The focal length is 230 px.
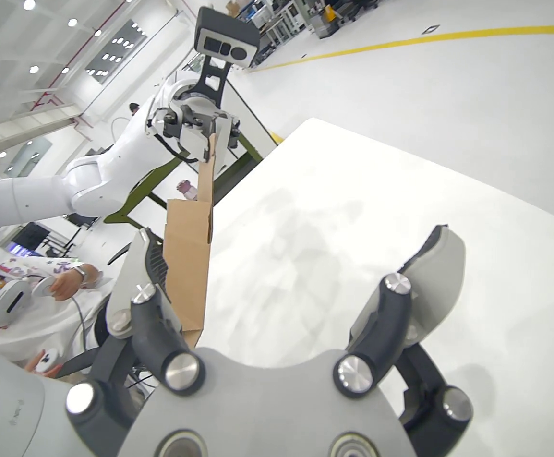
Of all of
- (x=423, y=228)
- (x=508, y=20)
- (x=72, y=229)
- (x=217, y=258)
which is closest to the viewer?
(x=423, y=228)

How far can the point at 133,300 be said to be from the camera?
80 millimetres

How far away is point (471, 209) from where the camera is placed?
26.3 cm

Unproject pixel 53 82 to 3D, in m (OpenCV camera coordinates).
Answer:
(-5.617, -3.608, 5.009)

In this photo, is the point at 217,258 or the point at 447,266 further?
the point at 217,258

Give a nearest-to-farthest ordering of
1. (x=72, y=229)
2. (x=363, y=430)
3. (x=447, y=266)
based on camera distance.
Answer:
(x=363, y=430)
(x=447, y=266)
(x=72, y=229)

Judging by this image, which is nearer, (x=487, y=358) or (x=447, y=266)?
(x=447, y=266)

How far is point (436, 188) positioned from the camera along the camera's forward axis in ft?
1.004

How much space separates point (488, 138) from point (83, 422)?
1.407 meters

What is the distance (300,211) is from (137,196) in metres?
0.778

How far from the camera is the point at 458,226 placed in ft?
0.865

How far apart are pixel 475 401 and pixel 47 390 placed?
624mm

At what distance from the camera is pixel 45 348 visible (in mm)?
710

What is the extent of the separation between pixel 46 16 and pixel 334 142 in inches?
271.50

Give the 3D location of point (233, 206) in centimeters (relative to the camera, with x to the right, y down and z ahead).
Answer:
(-13.6, -6.9, 68.7)

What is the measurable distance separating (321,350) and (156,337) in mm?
276

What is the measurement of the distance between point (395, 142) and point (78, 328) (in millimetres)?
1717

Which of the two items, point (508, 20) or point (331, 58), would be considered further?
point (331, 58)

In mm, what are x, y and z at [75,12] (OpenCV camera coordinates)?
(-4458, -4717, 4165)

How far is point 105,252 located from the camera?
9.801 ft

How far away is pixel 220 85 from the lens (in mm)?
298

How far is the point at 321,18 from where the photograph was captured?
299.8 centimetres

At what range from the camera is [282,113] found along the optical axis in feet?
8.877
